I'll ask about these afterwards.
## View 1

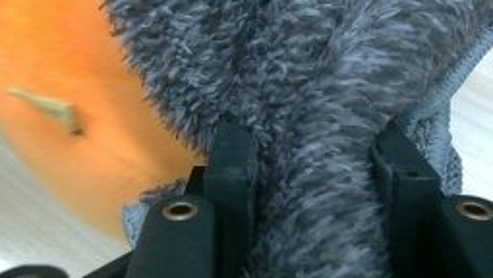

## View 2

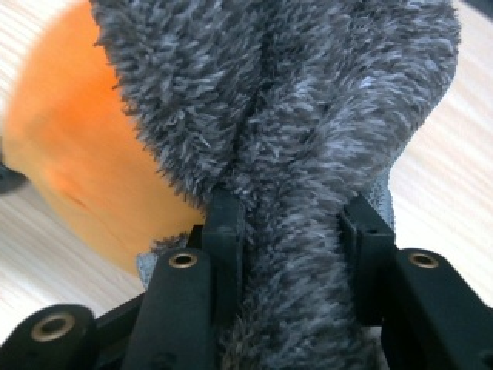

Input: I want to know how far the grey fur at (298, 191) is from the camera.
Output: 3.2 inches.
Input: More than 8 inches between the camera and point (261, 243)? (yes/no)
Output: No.
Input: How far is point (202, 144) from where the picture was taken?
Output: 3.3 inches.
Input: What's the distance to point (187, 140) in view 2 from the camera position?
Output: 3.3 inches.
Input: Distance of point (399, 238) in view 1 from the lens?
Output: 2.9 inches.
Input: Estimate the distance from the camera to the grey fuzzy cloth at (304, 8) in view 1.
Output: 3.4 inches.
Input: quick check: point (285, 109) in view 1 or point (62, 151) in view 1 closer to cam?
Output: Point (285, 109) in view 1.
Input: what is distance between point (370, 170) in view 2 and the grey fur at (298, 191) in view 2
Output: 0.7 inches.
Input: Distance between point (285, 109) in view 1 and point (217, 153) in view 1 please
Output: 0.7 inches.
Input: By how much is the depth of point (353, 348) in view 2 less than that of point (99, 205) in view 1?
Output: 1.9 inches.
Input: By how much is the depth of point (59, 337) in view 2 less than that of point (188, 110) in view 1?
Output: 1.4 inches.
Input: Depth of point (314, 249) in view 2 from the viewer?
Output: 3.0 inches.
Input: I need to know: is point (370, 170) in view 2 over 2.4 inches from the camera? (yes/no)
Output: Yes.
